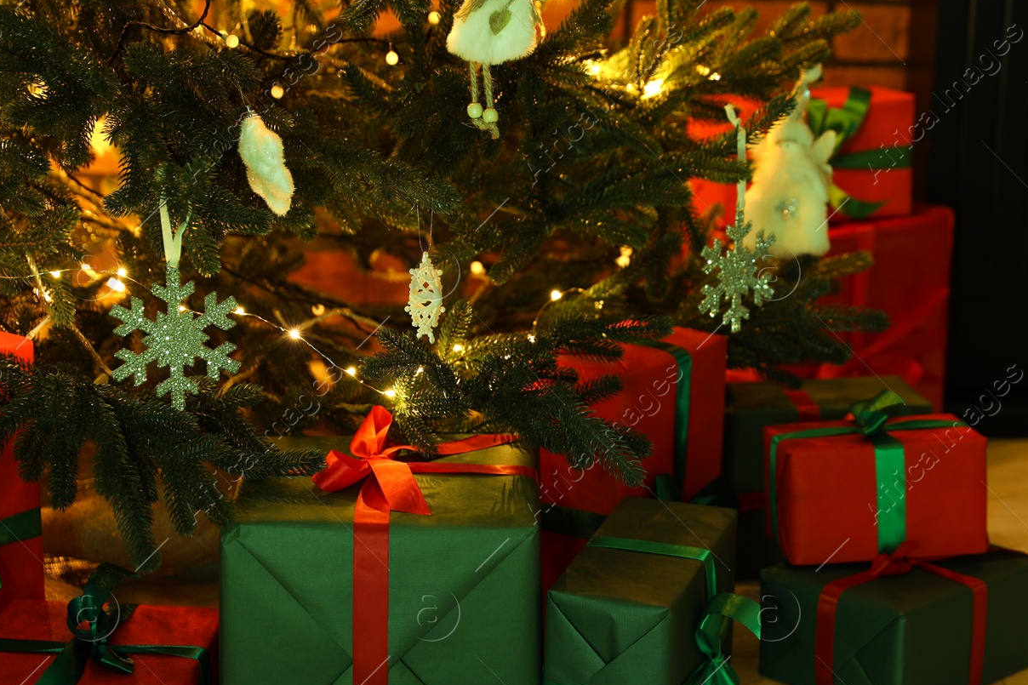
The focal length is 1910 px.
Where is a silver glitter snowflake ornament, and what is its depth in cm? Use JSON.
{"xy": [735, 259], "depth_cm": 165.3}
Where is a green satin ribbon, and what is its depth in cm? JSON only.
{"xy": [700, 682], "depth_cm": 148.6}
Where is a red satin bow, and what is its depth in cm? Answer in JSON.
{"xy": [374, 569], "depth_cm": 141.6}
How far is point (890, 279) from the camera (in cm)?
219.2
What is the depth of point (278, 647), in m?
1.43
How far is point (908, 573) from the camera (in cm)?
163.8
